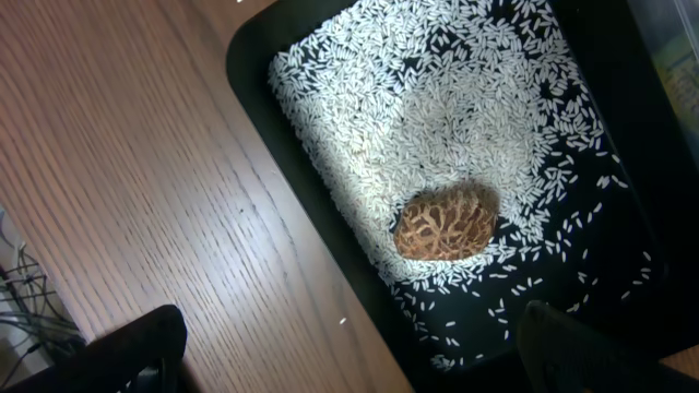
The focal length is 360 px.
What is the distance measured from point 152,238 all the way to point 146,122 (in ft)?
0.265

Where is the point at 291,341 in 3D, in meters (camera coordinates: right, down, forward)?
(-0.045, 0.105, 0.259)

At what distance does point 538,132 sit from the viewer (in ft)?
0.704

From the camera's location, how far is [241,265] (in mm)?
249

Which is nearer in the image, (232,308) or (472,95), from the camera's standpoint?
(472,95)

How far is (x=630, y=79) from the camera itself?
197 millimetres

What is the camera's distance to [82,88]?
233mm

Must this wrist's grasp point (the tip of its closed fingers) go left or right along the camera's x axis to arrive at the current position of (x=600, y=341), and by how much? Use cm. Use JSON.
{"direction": "right", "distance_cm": 5.0}

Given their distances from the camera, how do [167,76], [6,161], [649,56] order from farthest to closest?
[6,161] → [167,76] → [649,56]

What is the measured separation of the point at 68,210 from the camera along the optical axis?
25.1 centimetres

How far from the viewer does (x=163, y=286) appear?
257 mm

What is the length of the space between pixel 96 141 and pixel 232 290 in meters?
0.138

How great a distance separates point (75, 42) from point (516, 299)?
335mm

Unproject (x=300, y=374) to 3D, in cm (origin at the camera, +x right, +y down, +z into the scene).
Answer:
(-3.8, 13.3, 26.4)

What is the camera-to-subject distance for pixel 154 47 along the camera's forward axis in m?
0.224

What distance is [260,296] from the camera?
25.3 cm

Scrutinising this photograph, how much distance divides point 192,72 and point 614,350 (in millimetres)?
244

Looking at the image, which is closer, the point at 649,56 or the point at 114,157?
the point at 649,56

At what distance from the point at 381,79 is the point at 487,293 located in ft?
0.514

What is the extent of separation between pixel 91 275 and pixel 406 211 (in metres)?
0.236

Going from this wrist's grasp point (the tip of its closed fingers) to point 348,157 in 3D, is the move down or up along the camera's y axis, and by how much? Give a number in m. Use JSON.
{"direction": "up", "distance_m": 0.059}

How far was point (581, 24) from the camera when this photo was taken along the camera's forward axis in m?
0.198

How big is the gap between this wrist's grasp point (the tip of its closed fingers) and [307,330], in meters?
0.175

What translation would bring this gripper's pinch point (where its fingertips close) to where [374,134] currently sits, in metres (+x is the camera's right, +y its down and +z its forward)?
(0.015, -0.073, 0.127)

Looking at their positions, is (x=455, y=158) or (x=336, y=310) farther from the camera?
(x=336, y=310)

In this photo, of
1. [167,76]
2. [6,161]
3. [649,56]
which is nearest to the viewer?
[649,56]

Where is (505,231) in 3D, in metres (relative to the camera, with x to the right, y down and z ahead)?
(0.099, 0.022, 0.229)
